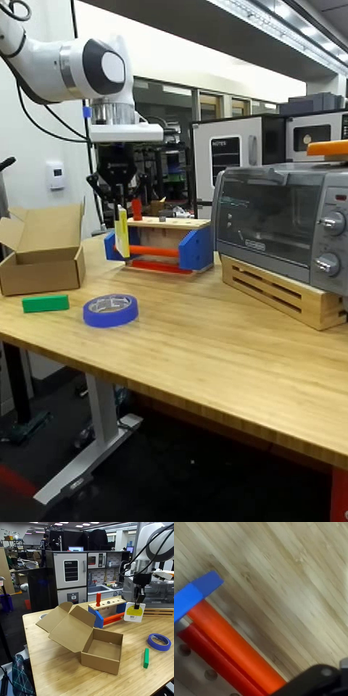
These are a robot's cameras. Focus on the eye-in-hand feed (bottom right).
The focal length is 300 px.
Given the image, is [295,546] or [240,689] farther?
[240,689]

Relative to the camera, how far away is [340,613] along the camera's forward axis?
321mm

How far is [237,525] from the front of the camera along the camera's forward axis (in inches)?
12.24

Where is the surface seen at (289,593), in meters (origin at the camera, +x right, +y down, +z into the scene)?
(0.030, -0.017, 0.324)

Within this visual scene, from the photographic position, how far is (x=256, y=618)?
33.9 cm

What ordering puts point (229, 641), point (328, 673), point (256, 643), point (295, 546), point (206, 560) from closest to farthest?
point (328, 673)
point (229, 641)
point (295, 546)
point (206, 560)
point (256, 643)

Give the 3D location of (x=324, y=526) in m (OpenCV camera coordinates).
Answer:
(0.062, -0.083, 0.296)

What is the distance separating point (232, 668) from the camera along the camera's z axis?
348mm

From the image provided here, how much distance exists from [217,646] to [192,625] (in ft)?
0.11

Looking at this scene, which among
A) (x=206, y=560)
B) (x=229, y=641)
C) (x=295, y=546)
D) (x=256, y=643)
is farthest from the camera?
(x=256, y=643)

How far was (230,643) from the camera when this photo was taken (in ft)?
0.91

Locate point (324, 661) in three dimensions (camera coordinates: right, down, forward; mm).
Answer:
(73, 61, 343)

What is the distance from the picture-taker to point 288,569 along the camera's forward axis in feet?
1.04

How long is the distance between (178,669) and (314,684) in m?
0.28

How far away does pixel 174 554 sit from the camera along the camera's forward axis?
33.1 cm

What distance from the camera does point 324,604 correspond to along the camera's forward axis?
0.32 meters

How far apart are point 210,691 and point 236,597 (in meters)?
0.12

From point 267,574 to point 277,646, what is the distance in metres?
0.08

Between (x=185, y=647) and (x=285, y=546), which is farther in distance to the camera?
(x=185, y=647)

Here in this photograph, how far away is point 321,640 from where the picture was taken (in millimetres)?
335

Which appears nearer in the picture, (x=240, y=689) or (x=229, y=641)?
(x=229, y=641)

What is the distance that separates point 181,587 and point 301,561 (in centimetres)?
12.8
